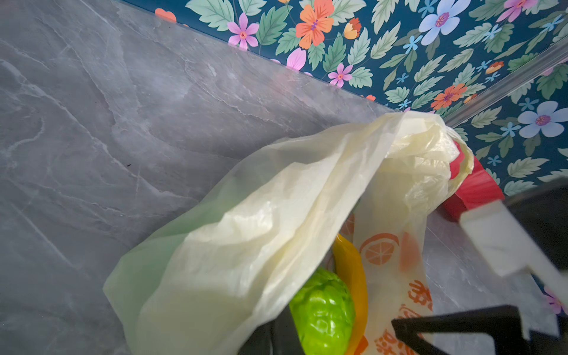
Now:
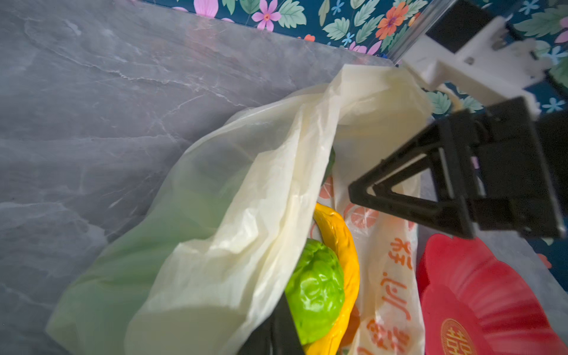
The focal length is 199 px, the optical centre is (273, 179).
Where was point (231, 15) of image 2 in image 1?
[312, 71]
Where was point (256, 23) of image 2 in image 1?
[329, 79]
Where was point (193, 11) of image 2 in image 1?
[284, 64]
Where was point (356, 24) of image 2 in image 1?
[415, 94]
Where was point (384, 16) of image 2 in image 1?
[442, 91]
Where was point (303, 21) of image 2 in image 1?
[369, 84]
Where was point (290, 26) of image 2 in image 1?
[357, 86]
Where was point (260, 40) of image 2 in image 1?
[333, 95]
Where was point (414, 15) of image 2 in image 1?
[471, 95]
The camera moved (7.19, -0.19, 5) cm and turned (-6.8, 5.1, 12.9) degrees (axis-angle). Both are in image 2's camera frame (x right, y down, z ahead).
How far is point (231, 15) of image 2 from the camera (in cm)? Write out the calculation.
Match in image 1: (312, 71)
Lens distortion: small, but non-square pixels can throw off triangulation
Estimated depth ≈ 38.4 cm
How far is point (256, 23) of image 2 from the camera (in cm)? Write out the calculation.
Match in image 1: (329, 79)
Lens distortion: small, but non-square pixels can throw off triangulation
Estimated depth ≈ 41.3 cm
